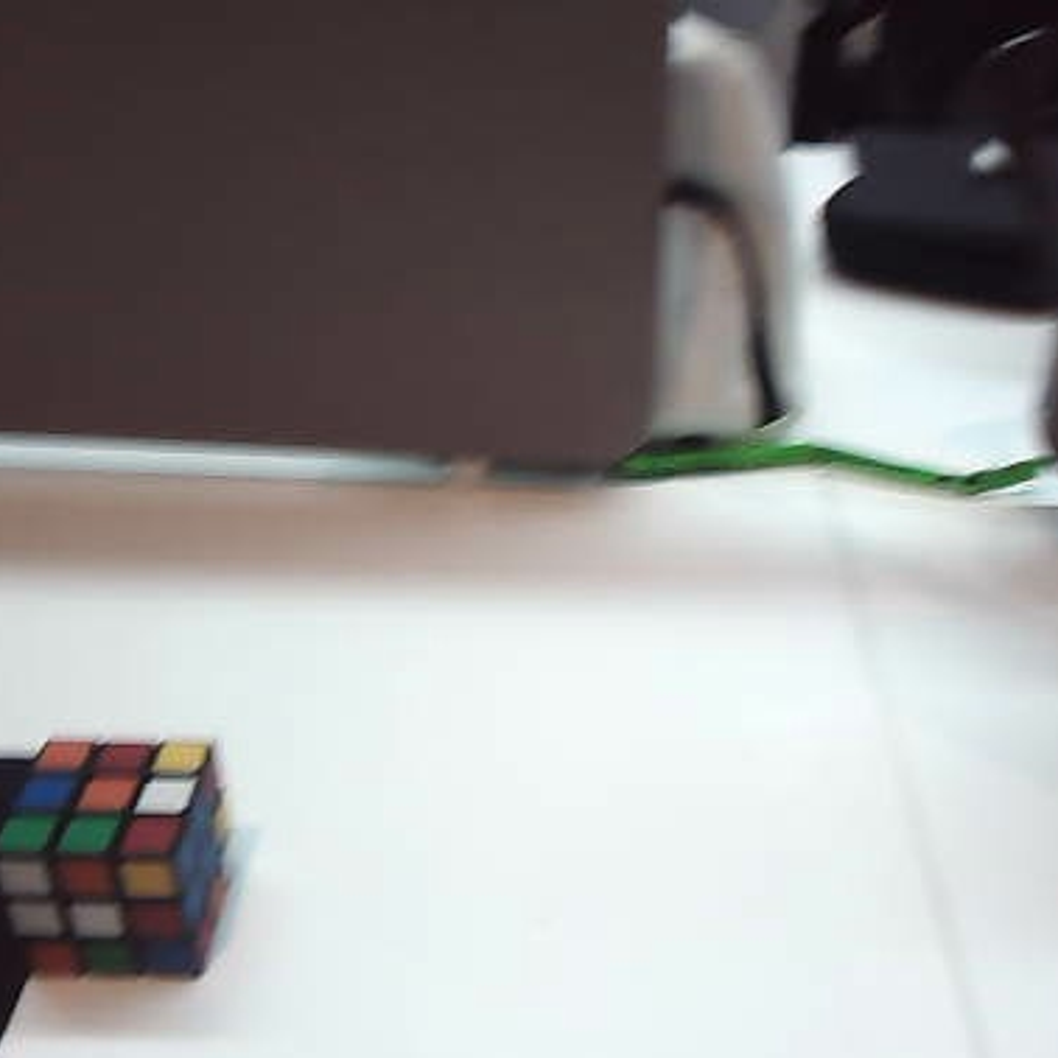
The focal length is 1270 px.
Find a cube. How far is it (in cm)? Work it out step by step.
Location: (110, 838)
Opposite edges: (109, 743), (109, 975)
Size in pixels = 975 − 743 = 232 px
Actual size ≈ 7.7 cm
Depth = focal length × actual size / size in pixels = 1270 × 7.7 / 232 = 42.2 cm
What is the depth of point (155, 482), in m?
0.693
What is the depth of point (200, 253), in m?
0.617
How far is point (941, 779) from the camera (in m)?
0.519
